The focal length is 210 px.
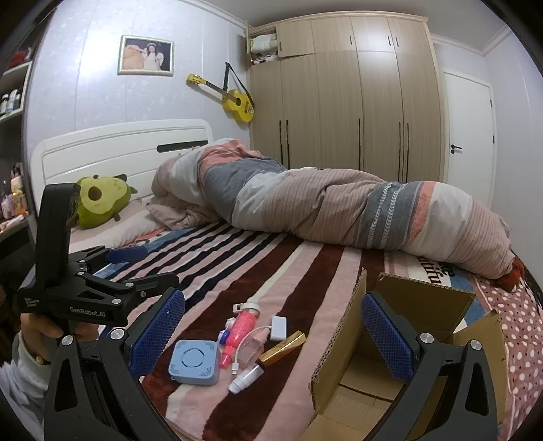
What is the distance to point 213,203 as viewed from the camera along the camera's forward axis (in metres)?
0.803

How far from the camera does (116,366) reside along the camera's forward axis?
4.8 centimetres

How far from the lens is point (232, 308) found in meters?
0.425

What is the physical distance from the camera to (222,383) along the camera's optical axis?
0.260m

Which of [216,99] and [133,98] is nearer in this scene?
[133,98]

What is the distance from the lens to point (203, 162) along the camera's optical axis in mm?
799

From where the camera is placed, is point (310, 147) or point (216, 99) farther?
point (310, 147)

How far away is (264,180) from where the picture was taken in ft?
2.478

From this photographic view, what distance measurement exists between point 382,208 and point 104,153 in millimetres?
1377

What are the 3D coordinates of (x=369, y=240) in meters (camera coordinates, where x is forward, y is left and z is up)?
(0.573, -0.292, -0.026)

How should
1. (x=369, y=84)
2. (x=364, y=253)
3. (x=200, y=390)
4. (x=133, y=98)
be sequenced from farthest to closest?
(x=369, y=84) → (x=133, y=98) → (x=364, y=253) → (x=200, y=390)

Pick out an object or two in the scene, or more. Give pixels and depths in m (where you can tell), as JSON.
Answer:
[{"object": "clear flask", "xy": [249, 348]}, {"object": "wardrobe", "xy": [343, 98], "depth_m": 1.678}, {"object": "white headboard", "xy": [126, 146], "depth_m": 0.987}, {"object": "open cardboard box", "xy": [340, 351], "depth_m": 0.171}, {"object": "avocado plush", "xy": [102, 200], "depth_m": 0.756}, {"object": "gold bar", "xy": [282, 348], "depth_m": 0.309}]

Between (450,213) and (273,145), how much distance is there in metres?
2.100

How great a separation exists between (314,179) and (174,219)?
2.081ft

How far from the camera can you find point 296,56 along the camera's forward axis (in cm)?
166.5

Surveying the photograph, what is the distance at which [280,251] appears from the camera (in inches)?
26.67

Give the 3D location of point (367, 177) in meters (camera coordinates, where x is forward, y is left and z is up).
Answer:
(0.656, -0.336, 0.188)

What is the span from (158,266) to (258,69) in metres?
2.416
